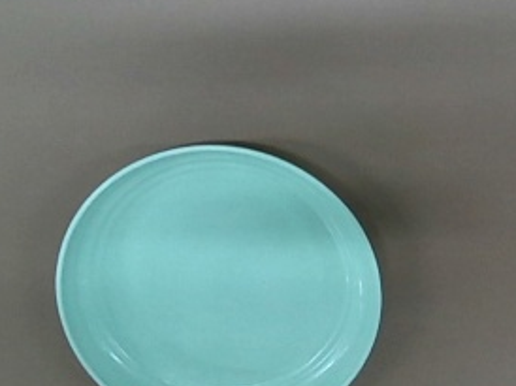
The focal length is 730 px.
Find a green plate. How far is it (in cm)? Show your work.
Pixel: (219, 279)
Endpoints: (57, 290), (379, 290)
Apparent span = 379 - 57 = 322 px
True span ~ 19.6 cm
Depth = focal length * true span / apparent span = 730 * 19.6 / 322 = 44.4 cm
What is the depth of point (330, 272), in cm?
46.0
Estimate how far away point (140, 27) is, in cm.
42.0
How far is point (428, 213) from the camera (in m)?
0.457
